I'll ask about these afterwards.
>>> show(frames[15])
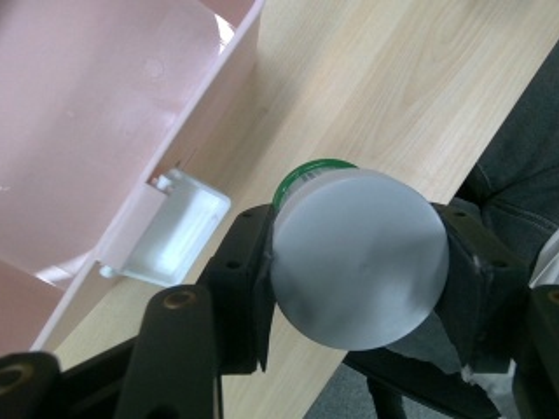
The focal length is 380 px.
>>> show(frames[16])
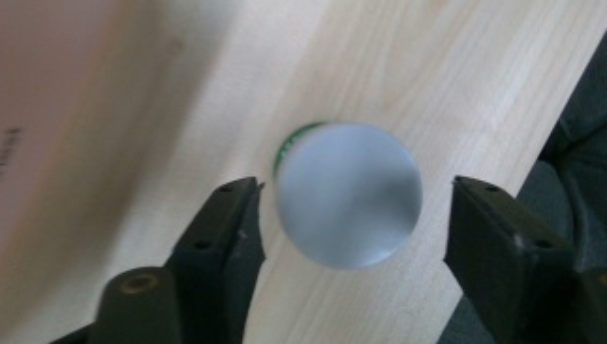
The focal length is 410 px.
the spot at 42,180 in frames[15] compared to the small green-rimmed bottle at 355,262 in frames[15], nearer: The small green-rimmed bottle at 355,262 in frames[15].
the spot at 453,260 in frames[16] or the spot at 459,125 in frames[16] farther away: The spot at 459,125 in frames[16].
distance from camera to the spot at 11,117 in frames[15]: 9.5 inches.
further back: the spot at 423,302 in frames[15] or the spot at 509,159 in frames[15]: The spot at 509,159 in frames[15].
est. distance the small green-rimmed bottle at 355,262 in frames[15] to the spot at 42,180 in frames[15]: 9.2 inches.
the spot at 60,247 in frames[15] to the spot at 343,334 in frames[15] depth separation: 6.6 inches.
